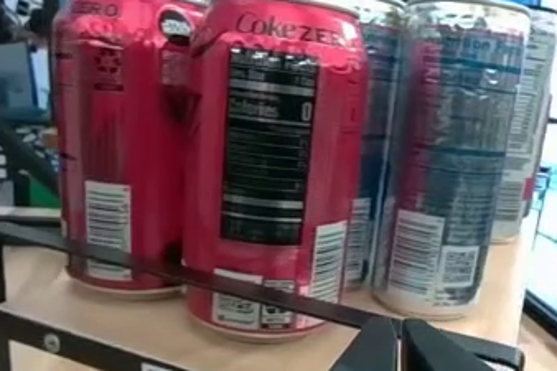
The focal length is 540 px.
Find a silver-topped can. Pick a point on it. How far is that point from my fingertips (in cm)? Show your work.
Where the fingertips would meet: pixel (411, 345), depth: about 10.9 cm
Silver-topped can: pixel (465, 33), depth: about 21.2 cm
Forward = object depth - fingertip depth = 21.2 - 10.9 = 10.3 cm
Right of the fingertips: about 3.2 cm
Down from the fingertips: about -10.6 cm
Total distance = sqrt(forward^2 + right^2 + down^2) = sqrt(10.3^2 + 3.2^2 + (-10.6)^2) = 15.1 cm
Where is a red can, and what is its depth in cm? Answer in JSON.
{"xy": [279, 46], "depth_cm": 16.8}
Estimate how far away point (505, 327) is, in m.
0.254
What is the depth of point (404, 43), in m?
0.231
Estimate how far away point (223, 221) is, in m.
0.187
